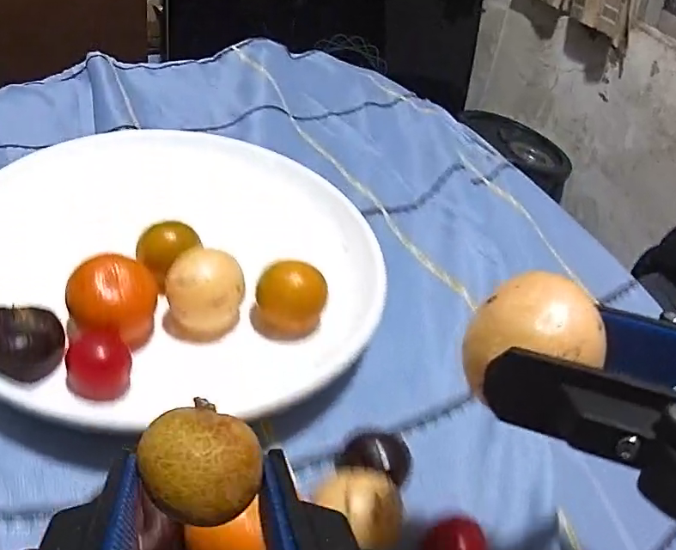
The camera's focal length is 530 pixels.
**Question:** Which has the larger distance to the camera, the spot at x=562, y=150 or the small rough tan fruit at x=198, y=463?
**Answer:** The spot at x=562, y=150

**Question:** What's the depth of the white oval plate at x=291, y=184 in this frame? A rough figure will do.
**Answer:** Roughly 36 centimeters

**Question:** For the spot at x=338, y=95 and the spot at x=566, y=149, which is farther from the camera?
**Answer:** The spot at x=566, y=149

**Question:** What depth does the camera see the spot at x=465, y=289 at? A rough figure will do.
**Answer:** Roughly 34 centimeters

